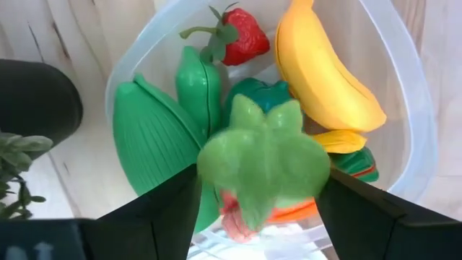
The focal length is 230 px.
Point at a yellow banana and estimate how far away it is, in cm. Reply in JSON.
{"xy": [339, 102], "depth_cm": 13.7}
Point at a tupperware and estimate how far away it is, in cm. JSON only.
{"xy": [369, 38], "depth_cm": 15.5}
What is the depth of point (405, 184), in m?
0.19
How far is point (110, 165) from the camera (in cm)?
21.8
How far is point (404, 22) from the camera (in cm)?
15.0
